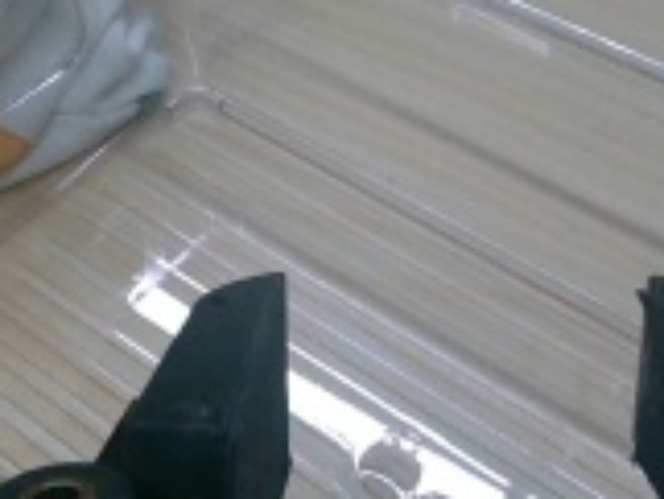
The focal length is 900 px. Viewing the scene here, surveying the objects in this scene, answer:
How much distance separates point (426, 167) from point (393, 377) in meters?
0.07

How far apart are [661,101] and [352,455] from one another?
157 mm

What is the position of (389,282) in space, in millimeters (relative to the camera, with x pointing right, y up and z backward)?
(16, -9, -240)

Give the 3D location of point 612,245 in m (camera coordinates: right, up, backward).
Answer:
(0.078, 0.001, -0.246)

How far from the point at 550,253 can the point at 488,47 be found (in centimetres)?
8.9

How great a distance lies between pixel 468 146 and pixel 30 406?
14.3 cm

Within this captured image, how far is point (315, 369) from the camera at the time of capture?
0.734 ft

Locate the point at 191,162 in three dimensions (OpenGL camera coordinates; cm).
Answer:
(-4.1, 2.5, -26.9)

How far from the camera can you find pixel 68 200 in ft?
0.86

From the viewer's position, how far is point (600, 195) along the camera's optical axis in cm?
25.8

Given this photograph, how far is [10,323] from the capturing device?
0.770 feet

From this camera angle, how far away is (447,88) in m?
0.29

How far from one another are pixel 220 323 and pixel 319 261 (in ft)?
0.51

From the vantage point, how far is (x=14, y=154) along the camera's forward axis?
0.26m

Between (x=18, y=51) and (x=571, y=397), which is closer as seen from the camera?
(x=571, y=397)

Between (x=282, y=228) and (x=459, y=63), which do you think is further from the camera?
(x=459, y=63)

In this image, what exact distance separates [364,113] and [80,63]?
8.4 cm

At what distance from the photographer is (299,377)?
0.22 metres

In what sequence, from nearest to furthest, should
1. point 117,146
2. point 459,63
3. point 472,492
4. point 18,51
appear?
point 472,492
point 18,51
point 117,146
point 459,63

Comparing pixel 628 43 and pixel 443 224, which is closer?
pixel 443 224

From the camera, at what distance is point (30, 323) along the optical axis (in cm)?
23.5

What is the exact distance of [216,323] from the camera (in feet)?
0.30

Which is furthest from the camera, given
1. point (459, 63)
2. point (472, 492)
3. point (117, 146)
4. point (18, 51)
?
point (459, 63)
